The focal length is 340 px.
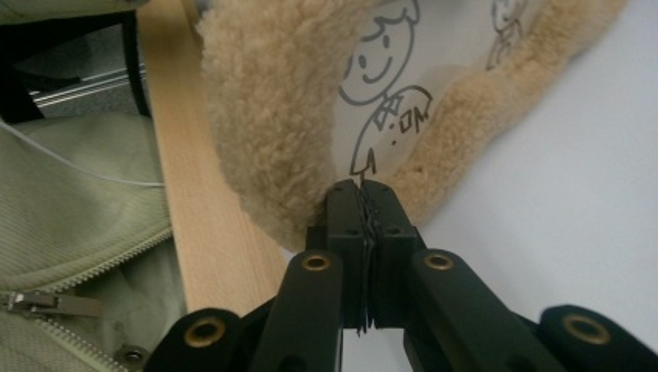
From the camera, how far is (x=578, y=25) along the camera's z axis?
0.19 meters

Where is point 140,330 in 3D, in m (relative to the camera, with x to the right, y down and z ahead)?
(-0.104, 0.081, 0.185)

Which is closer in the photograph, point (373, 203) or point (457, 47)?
point (373, 203)

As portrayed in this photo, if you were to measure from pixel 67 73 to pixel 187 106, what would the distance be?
1.26m

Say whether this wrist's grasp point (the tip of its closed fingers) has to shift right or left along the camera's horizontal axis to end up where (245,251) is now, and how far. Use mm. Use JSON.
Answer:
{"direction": "left", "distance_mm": 52}

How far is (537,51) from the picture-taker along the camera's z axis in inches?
7.78

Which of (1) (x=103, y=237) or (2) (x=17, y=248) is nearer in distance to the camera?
(2) (x=17, y=248)

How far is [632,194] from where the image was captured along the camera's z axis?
0.541ft

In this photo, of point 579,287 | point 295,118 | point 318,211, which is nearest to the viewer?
point 295,118

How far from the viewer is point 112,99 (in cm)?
109.8

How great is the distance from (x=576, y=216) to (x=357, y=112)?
11.9 centimetres

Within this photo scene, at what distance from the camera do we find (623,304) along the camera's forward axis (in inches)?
5.54

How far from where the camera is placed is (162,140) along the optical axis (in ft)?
0.70

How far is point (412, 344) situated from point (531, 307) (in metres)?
0.09

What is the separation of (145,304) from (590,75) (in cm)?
29.9

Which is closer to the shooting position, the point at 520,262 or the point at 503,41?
the point at 520,262

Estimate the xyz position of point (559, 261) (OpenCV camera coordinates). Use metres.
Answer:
(0.104, 0.034, 0.150)

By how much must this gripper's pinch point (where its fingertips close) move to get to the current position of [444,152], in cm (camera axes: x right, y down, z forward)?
(5.0, -2.3, 5.8)

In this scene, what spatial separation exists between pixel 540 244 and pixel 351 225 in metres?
0.12

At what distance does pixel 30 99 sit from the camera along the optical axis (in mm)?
318

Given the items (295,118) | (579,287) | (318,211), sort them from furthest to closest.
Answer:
(579,287)
(318,211)
(295,118)

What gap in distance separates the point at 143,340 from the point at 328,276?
0.17 metres

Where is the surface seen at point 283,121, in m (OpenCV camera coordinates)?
(-0.012, -0.017, 0.090)

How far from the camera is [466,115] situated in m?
0.17

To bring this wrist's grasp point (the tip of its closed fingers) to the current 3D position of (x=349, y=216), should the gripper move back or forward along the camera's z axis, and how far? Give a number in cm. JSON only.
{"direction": "back", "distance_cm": 2.5}

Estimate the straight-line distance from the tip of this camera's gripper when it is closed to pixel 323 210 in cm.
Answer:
1.1

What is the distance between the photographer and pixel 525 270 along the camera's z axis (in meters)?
0.15
